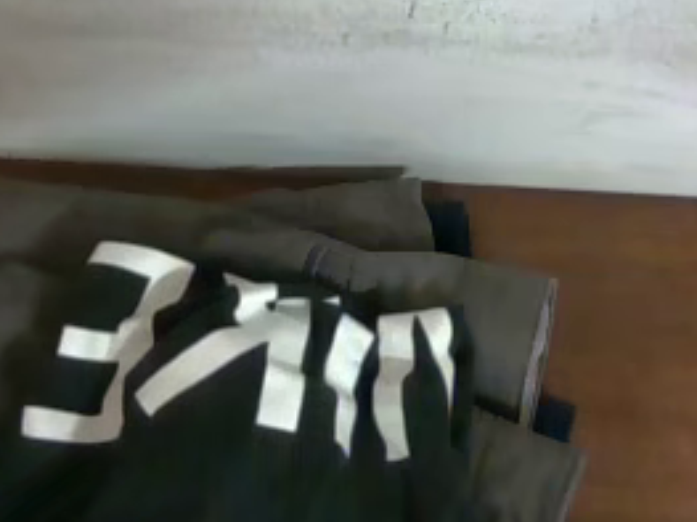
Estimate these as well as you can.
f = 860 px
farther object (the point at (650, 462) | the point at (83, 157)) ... The point at (83, 157).
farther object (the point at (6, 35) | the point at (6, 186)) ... The point at (6, 186).
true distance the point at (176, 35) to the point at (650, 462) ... 26.7 cm.
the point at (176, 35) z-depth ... 33.4 cm.
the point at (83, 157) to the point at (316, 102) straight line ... 15.5 cm.
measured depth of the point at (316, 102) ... 37.0 cm.
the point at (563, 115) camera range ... 35.7 cm.
